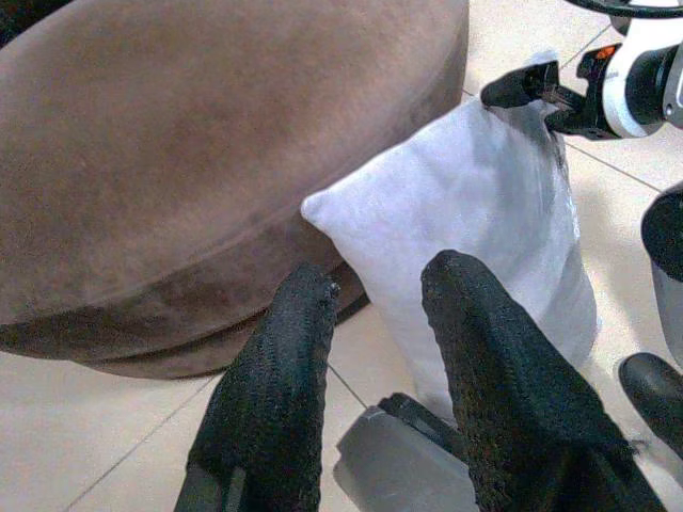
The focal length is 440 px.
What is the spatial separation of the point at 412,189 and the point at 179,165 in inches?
7.86

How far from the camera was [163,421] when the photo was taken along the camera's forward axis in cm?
69.5

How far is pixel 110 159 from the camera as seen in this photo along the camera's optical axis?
38.0cm

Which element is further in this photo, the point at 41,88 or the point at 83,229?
the point at 41,88

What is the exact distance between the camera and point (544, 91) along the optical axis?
322 millimetres

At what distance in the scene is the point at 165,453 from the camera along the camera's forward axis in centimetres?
67.2

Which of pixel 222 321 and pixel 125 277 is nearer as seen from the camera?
pixel 125 277

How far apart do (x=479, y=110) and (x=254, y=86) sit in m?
0.203

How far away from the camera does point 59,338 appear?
1.428 feet

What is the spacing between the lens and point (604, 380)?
573 millimetres

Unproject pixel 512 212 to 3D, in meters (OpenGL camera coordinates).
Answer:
(0.152, 0.038, -0.387)

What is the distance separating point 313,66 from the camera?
1.303ft

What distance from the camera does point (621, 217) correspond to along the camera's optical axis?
67.9 cm

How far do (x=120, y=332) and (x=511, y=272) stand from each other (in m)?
0.394

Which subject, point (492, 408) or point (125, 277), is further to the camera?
point (125, 277)

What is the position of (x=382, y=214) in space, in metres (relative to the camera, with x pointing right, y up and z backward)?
(0.034, 0.035, -0.377)

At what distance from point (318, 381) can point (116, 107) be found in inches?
16.50
